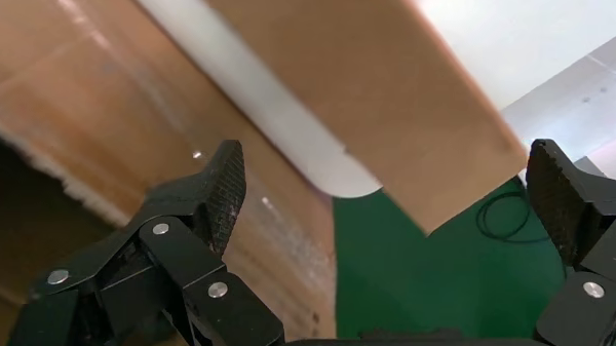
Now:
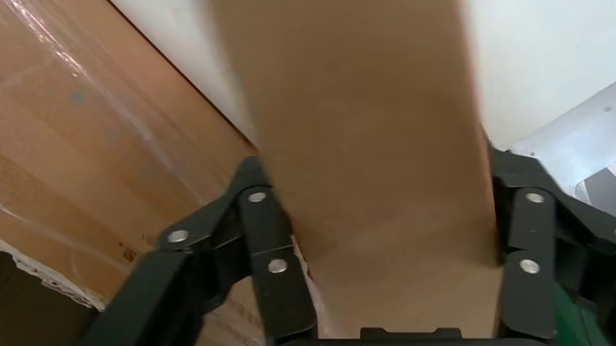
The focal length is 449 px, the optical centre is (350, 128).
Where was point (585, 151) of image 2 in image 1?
[566, 139]
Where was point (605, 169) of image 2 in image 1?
[585, 158]
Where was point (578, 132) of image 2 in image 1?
[558, 122]
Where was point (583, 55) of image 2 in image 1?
[542, 41]
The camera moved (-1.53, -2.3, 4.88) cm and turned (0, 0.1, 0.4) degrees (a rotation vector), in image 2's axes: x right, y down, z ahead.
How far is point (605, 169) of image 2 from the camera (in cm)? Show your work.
Same point in image 1: (585, 158)
Lens distortion: small
With the camera's turn undone = (585, 158) rotated by (0, -0.1, -0.4) degrees = (584, 156)
Disparity in x = 584 - 605 = -21 px
Pixels from centre = 584 - 350 = 234 px
Depth = (focal length · move right - pixels from centre · move ahead) / disparity = (449 · (-1.53) - 234 · 4.88) / (-21) = (-686.97 - 1141.92) / (-21) = -1828.89 / (-21) = 87.1 cm
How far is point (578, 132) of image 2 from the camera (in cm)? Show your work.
Same point in image 1: (558, 122)
Lens distortion: small
With the camera's turn undone = (558, 122) rotated by (0, -0.1, -0.4) degrees = (557, 121)
Disparity in x = 557 - 578 = -21 px
Pixels from centre = 557 - 350 = 207 px
Depth = (focal length · move right - pixels from centre · move ahead) / disparity = (449 · (-1.53) - 207 · 4.88) / (-21) = (-686.97 - 1010.16) / (-21) = -1697.13 / (-21) = 80.8 cm
